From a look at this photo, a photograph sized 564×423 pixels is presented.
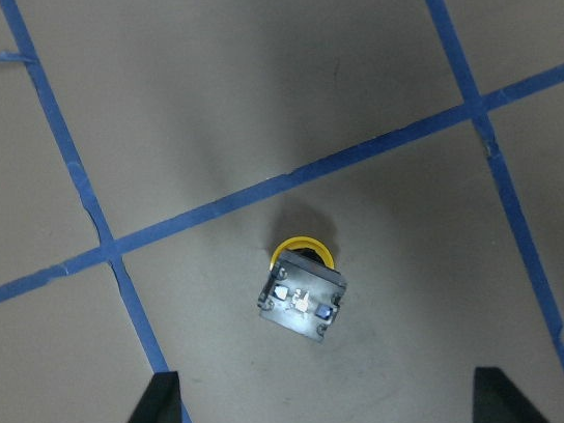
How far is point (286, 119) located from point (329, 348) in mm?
144

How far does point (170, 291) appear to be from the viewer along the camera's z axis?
299mm

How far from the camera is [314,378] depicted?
302 millimetres

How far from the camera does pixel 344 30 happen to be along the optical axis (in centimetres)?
28.2

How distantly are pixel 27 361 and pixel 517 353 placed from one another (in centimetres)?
30.8

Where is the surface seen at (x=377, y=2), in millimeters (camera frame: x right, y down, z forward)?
(56, -123, 280)

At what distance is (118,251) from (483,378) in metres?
0.226

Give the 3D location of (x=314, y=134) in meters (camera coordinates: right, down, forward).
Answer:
(0.020, -0.047, 0.288)

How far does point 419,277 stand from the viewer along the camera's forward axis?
0.294 metres

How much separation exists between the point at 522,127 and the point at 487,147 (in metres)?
0.024

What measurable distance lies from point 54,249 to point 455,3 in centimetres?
28.4

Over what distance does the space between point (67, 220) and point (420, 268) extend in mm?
218

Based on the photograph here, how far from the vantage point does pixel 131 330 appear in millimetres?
302

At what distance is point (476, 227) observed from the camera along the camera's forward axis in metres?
0.291

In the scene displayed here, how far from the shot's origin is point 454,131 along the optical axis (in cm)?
28.6

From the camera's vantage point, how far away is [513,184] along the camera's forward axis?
11.33 inches

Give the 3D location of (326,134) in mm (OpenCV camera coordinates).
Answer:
(26, -47, 288)

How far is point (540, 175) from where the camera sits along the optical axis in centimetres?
28.7
